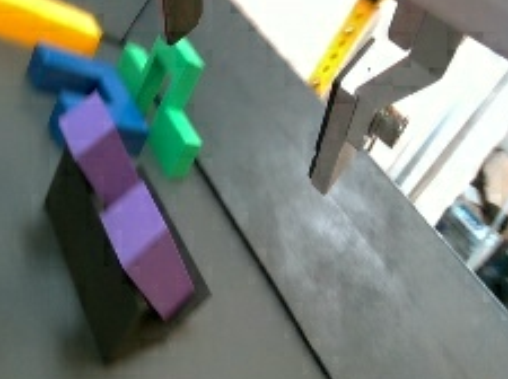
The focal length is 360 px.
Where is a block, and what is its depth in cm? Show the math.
Location: (141, 240)
Endpoints: (122, 266), (173, 241)
Size in the image = sqrt((173 - 122)^2 + (266 - 241)^2) = 57 px
Real size ≈ 3.3 cm
Depth = focal length * real size / size in the image = 360 * 3.3 / 57 = 20.8 cm
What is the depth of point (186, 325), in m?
0.302
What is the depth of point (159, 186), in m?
0.409
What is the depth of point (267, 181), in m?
0.478
